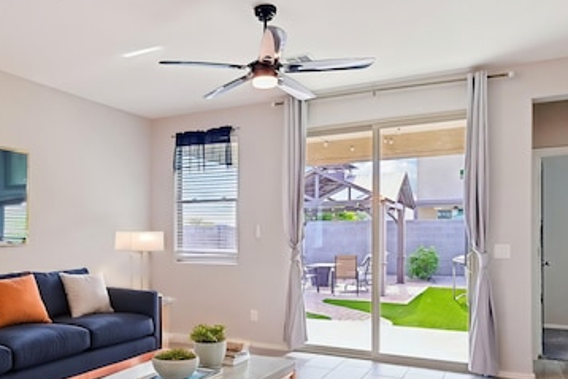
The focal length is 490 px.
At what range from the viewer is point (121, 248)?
490 centimetres

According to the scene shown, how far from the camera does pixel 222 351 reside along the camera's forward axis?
271 centimetres

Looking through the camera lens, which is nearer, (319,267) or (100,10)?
(100,10)

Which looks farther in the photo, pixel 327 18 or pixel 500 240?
pixel 500 240

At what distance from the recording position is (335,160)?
5368mm

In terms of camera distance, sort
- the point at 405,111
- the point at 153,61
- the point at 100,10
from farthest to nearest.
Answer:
the point at 405,111 > the point at 153,61 > the point at 100,10

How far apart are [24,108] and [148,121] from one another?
6.02 ft

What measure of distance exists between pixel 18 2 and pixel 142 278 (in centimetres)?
343

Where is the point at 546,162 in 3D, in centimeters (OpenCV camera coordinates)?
(311, -29, 631)

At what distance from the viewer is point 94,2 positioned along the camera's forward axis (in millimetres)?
3061

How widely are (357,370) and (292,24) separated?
9.91 feet

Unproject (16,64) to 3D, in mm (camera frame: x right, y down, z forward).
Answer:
(-2267, -1056, 4035)

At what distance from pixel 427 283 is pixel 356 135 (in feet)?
5.46

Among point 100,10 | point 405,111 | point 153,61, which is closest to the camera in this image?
point 100,10

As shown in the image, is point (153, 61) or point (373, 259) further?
point (373, 259)

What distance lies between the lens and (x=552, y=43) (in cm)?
415

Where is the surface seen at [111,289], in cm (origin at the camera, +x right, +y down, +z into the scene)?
(-163, 95, 440)

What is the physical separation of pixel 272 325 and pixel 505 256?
238 centimetres

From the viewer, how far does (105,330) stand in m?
3.65

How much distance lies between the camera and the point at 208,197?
18.9 feet

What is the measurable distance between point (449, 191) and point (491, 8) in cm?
186

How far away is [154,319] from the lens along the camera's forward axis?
4.24 m

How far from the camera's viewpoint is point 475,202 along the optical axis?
14.9ft
